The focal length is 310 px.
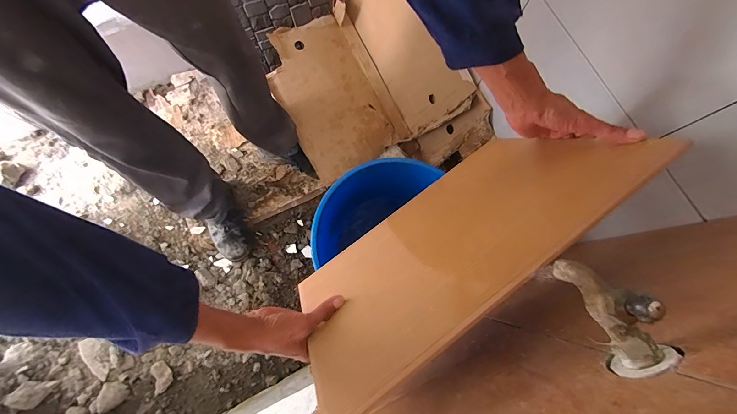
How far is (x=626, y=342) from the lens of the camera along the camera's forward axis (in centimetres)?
21.2

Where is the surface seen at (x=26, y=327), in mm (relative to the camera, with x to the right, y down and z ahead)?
(-231, 81, 210)

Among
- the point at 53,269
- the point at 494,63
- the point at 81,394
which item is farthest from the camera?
the point at 81,394

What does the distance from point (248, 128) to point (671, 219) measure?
0.80m

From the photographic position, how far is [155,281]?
0.909 ft

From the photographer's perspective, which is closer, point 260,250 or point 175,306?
point 175,306

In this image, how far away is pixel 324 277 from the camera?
1.662ft

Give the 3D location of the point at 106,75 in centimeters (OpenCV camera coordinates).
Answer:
(-43.5, -21.8, 51.3)

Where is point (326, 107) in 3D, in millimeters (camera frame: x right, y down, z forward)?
(-127, -301, 936)

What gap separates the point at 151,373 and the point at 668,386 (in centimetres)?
100.6

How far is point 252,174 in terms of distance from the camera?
0.98 m

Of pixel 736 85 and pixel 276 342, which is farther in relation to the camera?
pixel 736 85

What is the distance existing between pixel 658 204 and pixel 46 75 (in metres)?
0.89

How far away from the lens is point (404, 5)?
2.660 feet

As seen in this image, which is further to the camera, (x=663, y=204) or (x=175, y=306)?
(x=663, y=204)

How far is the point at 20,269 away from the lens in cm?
19.5

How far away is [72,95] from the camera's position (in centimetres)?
46.5

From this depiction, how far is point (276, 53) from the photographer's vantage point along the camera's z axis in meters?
0.92

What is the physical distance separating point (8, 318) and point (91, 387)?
2.766 ft

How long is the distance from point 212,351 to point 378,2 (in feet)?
3.45

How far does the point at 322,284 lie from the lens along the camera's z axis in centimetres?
48.8

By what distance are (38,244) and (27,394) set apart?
0.92 meters

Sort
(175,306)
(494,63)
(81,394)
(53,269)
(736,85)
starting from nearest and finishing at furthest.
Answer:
(53,269) → (175,306) → (494,63) → (736,85) → (81,394)
